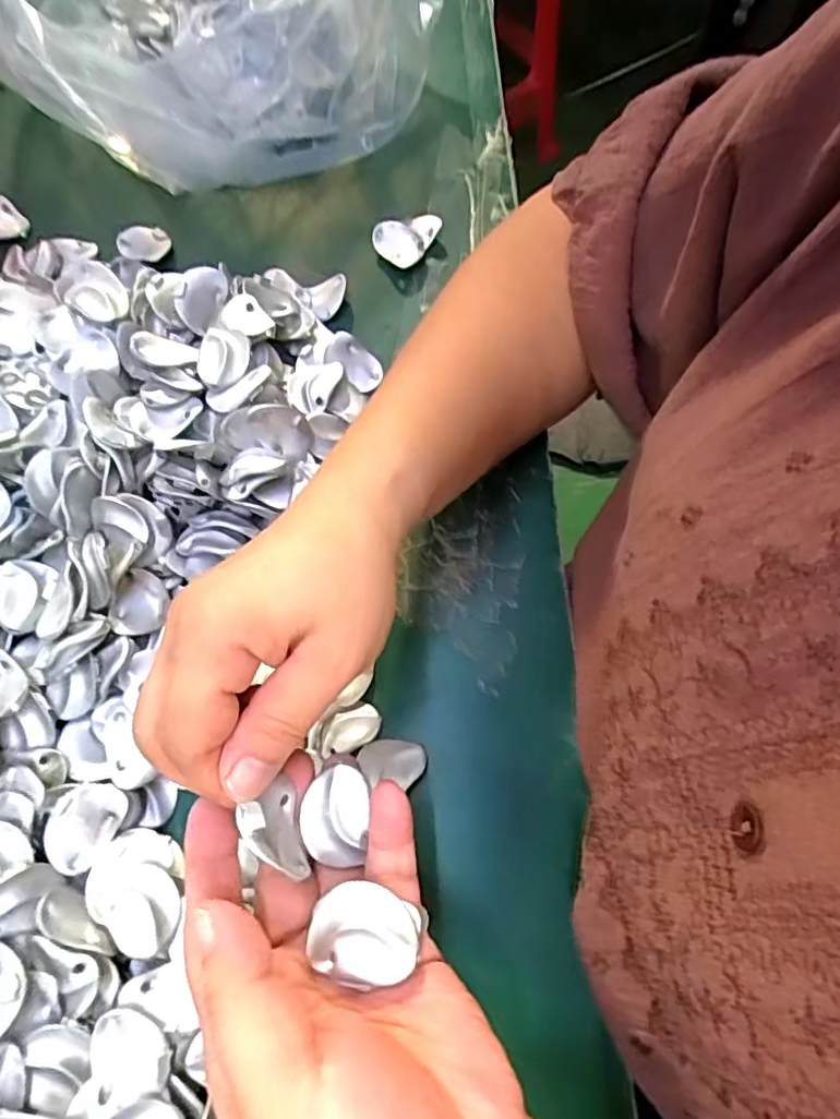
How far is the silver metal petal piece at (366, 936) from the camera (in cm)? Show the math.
Opposite edges: (307, 933), (425, 933)
True size: about 3.6 cm
Size in pixels = 425 - 307 = 118 px
Focal length: about 640 px
Depth = focal length * true size / size in pixels = 640 * 3.6 / 118 = 19.5 cm
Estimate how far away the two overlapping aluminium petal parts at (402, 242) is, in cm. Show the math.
Opposite edges: (372, 230), (441, 229)
True size: about 4.2 cm
Size in pixels = sqrt((441 - 372)^2 + (230 - 229)^2) = 69 px
Depth = focal length * true size / size in pixels = 640 * 4.2 / 69 = 39.0 cm
